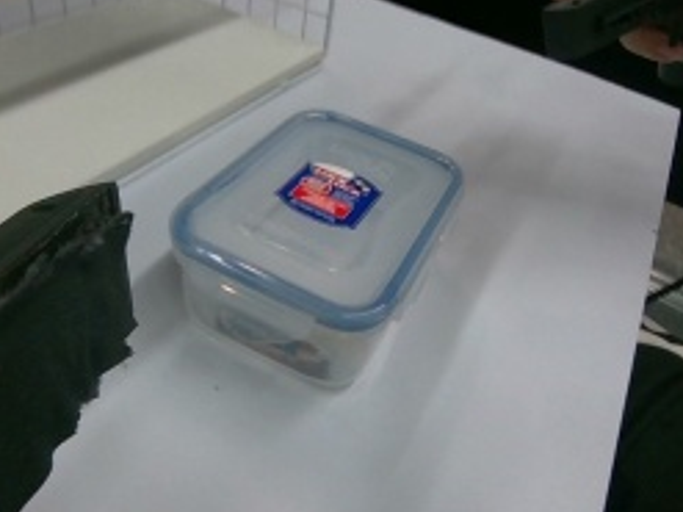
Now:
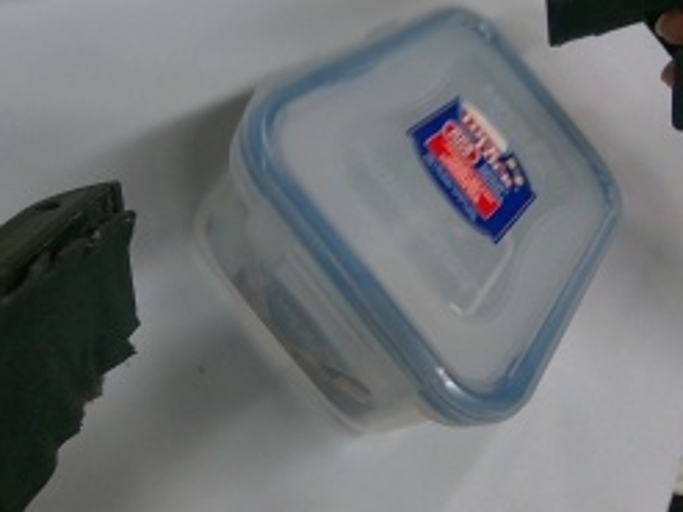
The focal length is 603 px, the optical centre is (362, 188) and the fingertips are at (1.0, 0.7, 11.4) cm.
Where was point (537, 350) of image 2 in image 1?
[404, 273]
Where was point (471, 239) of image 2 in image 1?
[334, 233]
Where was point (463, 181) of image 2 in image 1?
[321, 204]
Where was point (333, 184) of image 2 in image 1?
[232, 237]
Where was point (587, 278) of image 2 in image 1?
[442, 220]
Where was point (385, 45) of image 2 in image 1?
[251, 154]
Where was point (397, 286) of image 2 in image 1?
[287, 272]
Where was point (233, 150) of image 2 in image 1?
[171, 246]
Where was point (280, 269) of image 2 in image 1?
[225, 298]
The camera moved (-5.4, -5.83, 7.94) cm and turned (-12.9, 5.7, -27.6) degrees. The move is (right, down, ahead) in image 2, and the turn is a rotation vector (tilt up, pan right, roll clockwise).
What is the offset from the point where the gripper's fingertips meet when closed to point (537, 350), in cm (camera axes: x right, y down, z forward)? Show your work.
In image 1: (404, 273)
Lens distortion: small
Corrected for the turn = (404, 273) rotated by (12.9, -5.7, 27.6) degrees = (334, 137)
Disparity in y = 137 − 350 = -213 px
Pixels from centre = 137 − 188 = -51 px
Depth = (focal length × move down − pixels from centre × move ahead) ÷ disparity = (603 × (-5.83) − (-51) × 7.94) ÷ (-213) = (-3515.49 − (-404.94)) ÷ (-213) = -3110.55 ÷ (-213) = 14.6 cm
Right of the camera = (x − centre x) × depth ÷ focal length = (537 − 362) × 14.6 ÷ 603 = 4.2 cm
Down from the camera = (y − centre y) × depth ÷ focal length = (350 − 188) × 14.6 ÷ 603 = 3.9 cm
Offset = (right, down, depth) − fingertips = (4.2, 3.9, 14.6) − (1.0, 0.7, 11.4) = (3.2, 3.2, 3.2) cm
Between the fingers? no
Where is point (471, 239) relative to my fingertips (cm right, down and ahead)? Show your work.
In image 1: (334, 233)
Lens distortion: small
Corrected for the turn = (334, 233) rotated by (12.9, -5.7, 27.6) degrees = (289, 68)
Disparity in x = 289 − 471 = -182 px
Pixels from centre = 289 − 362 = -73 px
Depth = (focal length × move right − pixels from centre × move ahead) ÷ disparity = (603 × (-5.4) − (-73) × 7.94) ÷ (-182) = (-3256.2 − (-579.62)) ÷ (-182) = -2676.58 ÷ (-182) = 14.7 cm
Right of the camera = (x − centre x) × depth ÷ focal length = (471 − 362) × 14.7 ÷ 603 = 2.7 cm
Down from the camera = (y − centre y) × depth ÷ focal length = (239 − 188) × 14.7 ÷ 603 = 1.2 cm
Offset = (right, down, depth) − fingertips = (2.7, 1.2, 14.7) − (1.0, 0.7, 11.4) = (1.7, 0.5, 3.3) cm
Between the fingers? no
